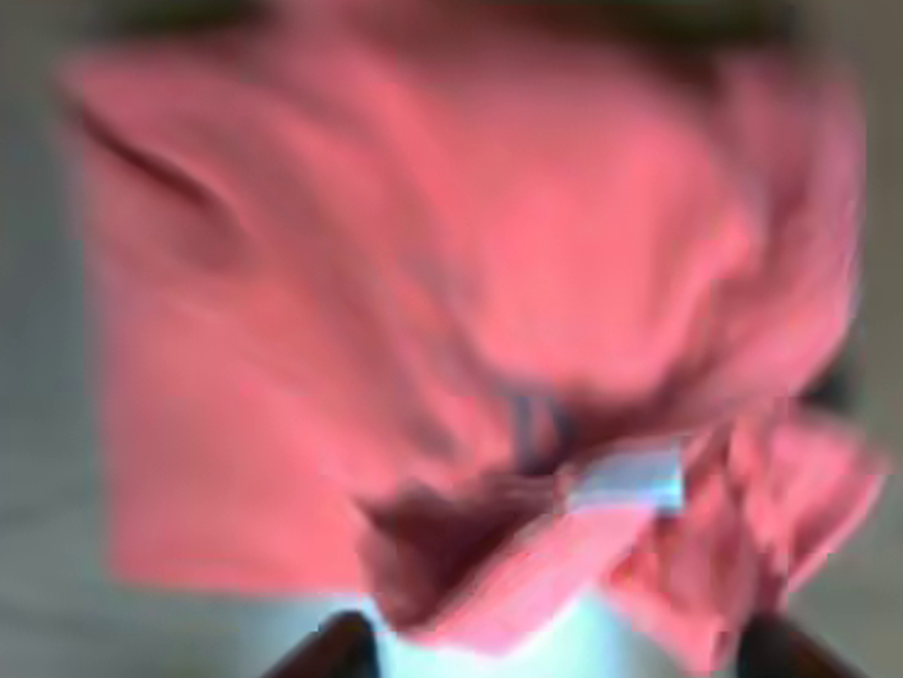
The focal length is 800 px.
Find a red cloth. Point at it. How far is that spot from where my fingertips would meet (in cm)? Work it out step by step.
Where the fingertips would meet: at (550, 650), depth: about 9.5 cm
Red cloth: at (473, 241), depth: about 22.1 cm
Ahead = object depth - fingertip depth = 22.1 - 9.5 = 12.6 cm
Right of the fingertips: about -2.3 cm
Down from the fingertips: about -6.9 cm
Distance = sqrt(ahead^2 + right^2 + down^2) = sqrt(12.6^2 + (-2.3)^2 + (-6.9)^2) = 14.5 cm
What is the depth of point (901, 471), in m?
0.33
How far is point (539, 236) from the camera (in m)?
0.22
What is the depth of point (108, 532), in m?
0.29
